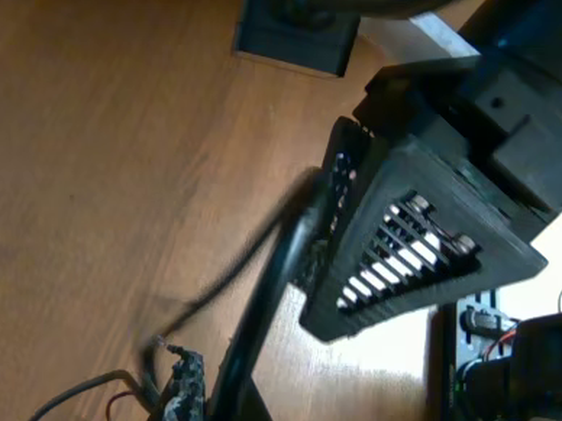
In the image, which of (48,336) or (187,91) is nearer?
(48,336)

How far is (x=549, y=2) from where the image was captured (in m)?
0.15

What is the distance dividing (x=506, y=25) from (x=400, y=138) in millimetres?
53

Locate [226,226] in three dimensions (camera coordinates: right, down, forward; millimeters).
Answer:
(-62, 18, 525)

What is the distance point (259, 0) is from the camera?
154 millimetres

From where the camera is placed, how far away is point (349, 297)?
17.9 cm

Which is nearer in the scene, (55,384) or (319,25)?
(319,25)

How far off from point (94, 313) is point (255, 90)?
0.36m

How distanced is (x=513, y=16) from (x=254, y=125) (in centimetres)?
46.1

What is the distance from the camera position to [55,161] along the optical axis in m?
0.49

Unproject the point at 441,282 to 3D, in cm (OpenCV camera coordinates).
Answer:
(5.3, 2.4, 16.4)

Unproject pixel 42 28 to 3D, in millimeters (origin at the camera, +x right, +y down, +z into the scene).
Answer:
(-301, -231, 560)

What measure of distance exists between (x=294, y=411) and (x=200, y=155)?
0.30m

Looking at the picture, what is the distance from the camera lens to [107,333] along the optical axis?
0.43 meters

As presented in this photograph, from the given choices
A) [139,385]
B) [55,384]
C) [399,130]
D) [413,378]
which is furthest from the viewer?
[413,378]

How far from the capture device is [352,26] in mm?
158

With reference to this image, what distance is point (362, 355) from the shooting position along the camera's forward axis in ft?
1.69

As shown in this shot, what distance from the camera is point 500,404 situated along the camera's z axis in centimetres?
46.3

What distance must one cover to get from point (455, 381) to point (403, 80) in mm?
425

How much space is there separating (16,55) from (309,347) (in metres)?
0.48

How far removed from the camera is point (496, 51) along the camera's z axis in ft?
0.52

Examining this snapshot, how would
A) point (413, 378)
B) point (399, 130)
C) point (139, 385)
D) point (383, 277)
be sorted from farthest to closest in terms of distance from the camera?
point (413, 378), point (139, 385), point (383, 277), point (399, 130)

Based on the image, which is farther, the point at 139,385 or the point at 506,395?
the point at 506,395
